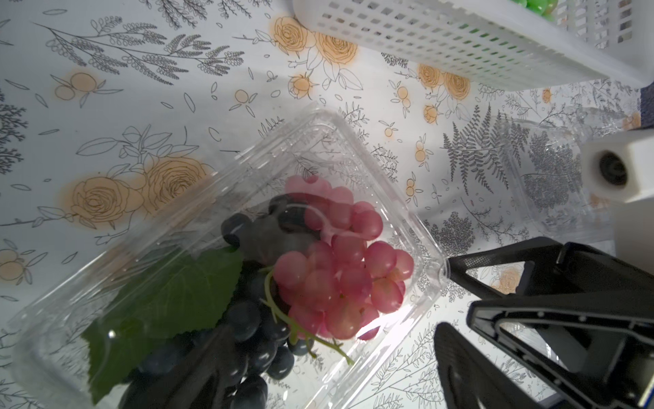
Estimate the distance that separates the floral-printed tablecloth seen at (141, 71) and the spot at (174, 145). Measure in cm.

4.8

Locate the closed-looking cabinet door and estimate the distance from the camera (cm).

can't see any closed-looking cabinet door

